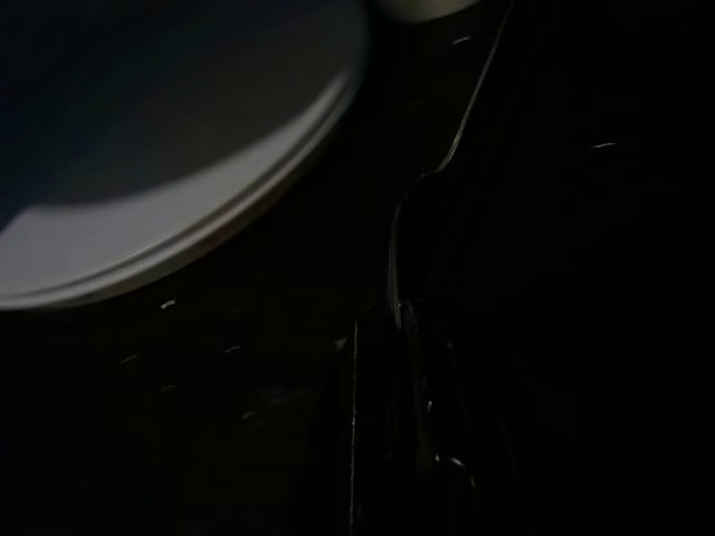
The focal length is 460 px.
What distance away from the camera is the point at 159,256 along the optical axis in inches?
8.22

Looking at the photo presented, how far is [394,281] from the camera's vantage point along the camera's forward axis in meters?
0.135

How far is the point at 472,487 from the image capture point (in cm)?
6.3

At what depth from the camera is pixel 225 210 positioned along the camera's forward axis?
0.693 ft

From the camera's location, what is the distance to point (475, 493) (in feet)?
0.207

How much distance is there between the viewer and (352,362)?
0.085 m

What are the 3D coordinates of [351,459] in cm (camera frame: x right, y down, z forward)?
(-0.1, 2.9, 6.8)

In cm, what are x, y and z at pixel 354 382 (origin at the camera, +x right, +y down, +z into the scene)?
(-0.1, 2.1, 8.0)

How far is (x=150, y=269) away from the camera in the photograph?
0.210 m

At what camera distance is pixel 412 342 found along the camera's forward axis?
8.6 cm

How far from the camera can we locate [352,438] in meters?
0.071

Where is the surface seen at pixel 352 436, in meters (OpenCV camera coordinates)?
(-0.001, 0.027, 0.071)
